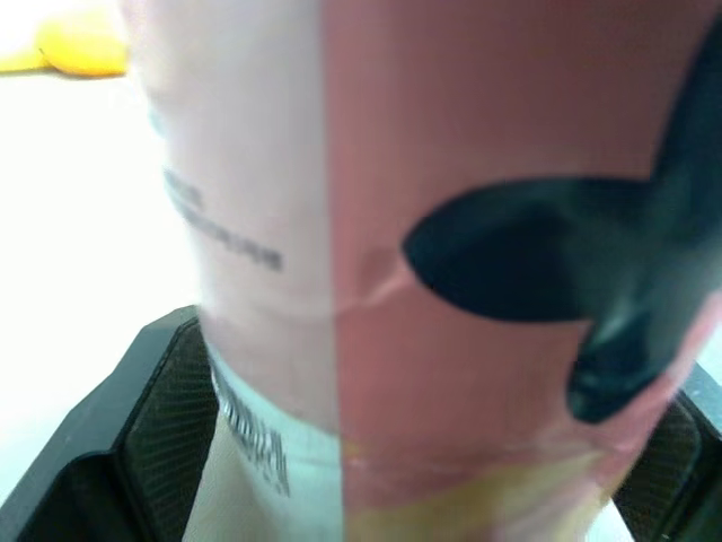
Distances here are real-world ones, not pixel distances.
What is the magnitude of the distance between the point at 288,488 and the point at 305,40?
6.5 centimetres

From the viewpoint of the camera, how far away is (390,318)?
61mm

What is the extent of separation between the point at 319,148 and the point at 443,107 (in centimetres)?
1.9

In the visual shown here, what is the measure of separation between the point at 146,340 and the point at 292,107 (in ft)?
0.140

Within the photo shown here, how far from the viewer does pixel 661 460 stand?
6.1cm

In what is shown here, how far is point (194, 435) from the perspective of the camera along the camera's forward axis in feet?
0.224

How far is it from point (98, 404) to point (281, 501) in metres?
0.029

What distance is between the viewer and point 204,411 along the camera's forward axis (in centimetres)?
7.3

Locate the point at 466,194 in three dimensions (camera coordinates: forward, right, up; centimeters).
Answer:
(6.2, 1.4, 1.1)

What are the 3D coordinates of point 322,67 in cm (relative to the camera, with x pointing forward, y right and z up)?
(6.2, -0.6, 2.9)

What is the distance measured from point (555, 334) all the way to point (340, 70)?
48 mm

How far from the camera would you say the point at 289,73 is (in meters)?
0.064

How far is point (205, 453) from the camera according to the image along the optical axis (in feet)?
0.231

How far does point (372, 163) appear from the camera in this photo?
0.063 metres

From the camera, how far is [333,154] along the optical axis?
6.4cm

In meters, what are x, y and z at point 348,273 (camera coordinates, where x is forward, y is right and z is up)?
(0.064, -0.002, 0.000)

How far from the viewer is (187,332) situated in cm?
7.3

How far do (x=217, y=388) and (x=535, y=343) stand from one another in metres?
0.052
